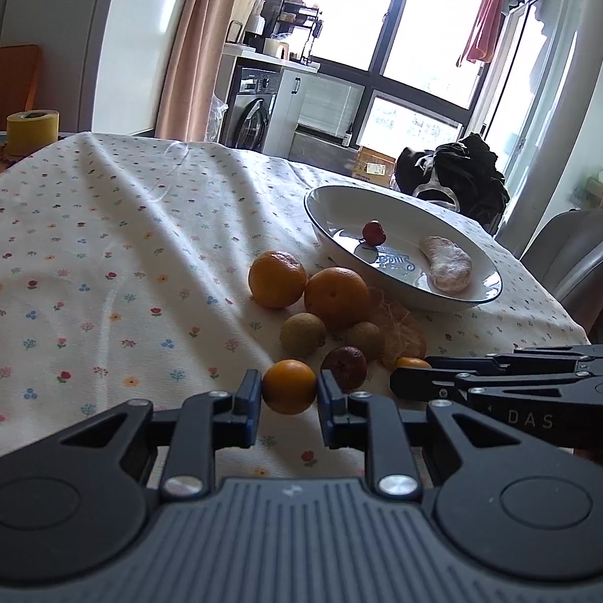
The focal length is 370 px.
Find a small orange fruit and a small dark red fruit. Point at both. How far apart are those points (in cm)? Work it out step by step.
Small orange fruit: at (276, 275), depth ≈ 23.7 cm
Small dark red fruit: at (375, 237), depth ≈ 35.8 cm
Difference in the image plane ≈ 10.3 cm
Depth difference = 35.8 − 23.7 = 12.1 cm
Straight-line distance = √(difference in the image plane² + depth difference²) = √(10.3² + 12.1²) = 15.9 cm
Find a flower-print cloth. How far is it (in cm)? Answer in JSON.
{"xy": [85, 284], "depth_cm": 21.6}
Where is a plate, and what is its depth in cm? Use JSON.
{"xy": [339, 210], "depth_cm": 38.1}
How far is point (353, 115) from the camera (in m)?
2.690
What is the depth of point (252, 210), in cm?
36.1
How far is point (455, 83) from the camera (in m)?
2.284
